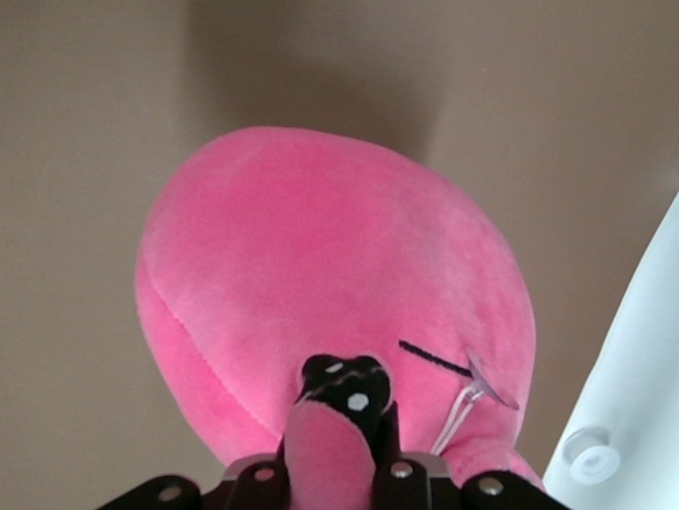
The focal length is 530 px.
<question>Tell me the distance from the camera to the toy @ [309, 263].</question>
<answer>20.1 cm</answer>
<question>How much more remote from the camera is the spot at pixel [380, 66] than the spot at pixel [452, 397]?</question>
<answer>24.3 cm</answer>
<question>Where along the depth axis is the spot at pixel [280, 484], counting from the camera?</question>
<answer>11.6 cm</answer>
<question>Depth estimate for the spot at pixel [335, 447], please.</question>
<answer>12.0 cm</answer>
<question>How much distance separates the camera from the spot at pixel [105, 224]?</question>
<answer>44.7 cm</answer>
<question>Estimate the distance that separates the toy @ [309, 263] and the spot at pixel [379, 157].</question>
<answer>6.9 cm</answer>
